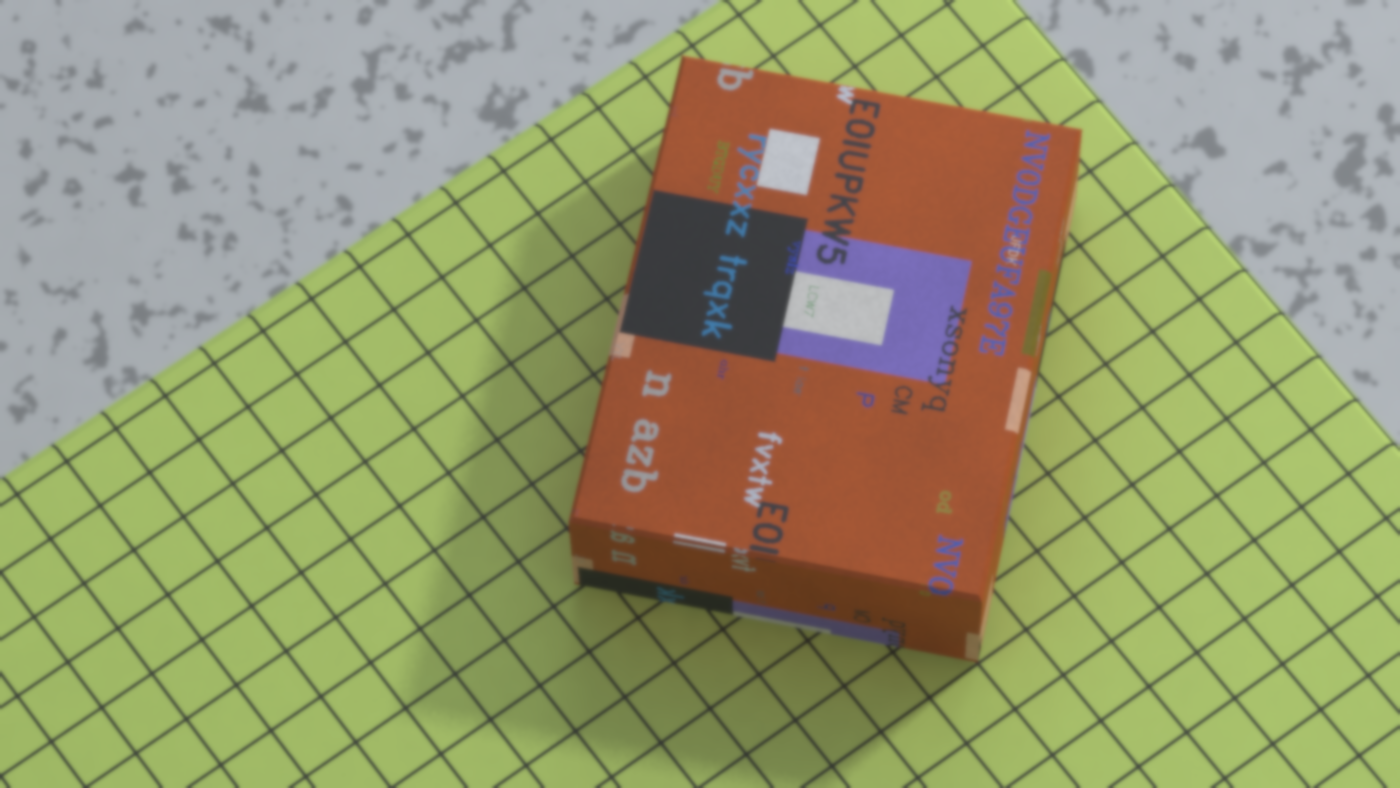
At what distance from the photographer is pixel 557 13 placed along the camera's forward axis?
1793mm

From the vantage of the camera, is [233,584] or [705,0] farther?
[705,0]

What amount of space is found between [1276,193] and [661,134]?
771mm

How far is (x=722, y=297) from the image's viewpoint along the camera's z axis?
97.2 centimetres

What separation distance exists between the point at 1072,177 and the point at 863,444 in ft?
0.192

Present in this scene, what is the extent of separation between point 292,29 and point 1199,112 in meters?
0.268

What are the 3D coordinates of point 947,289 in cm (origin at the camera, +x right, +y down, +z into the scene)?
(4.0, -1.7, 97.2)

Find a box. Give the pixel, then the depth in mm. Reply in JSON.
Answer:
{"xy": [826, 358], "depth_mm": 967}

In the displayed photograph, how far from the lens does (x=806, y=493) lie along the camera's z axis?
95.8cm

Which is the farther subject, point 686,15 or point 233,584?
point 686,15

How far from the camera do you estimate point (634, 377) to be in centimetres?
96.6

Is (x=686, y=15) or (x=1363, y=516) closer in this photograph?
(x=1363, y=516)

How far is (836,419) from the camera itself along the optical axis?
3.158 feet

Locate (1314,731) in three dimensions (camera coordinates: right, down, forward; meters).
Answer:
(0.098, 0.054, 0.969)

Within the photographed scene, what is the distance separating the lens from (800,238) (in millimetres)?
976

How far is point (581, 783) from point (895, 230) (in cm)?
10.2

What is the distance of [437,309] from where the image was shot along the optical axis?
1002 mm

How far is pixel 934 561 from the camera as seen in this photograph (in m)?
0.953
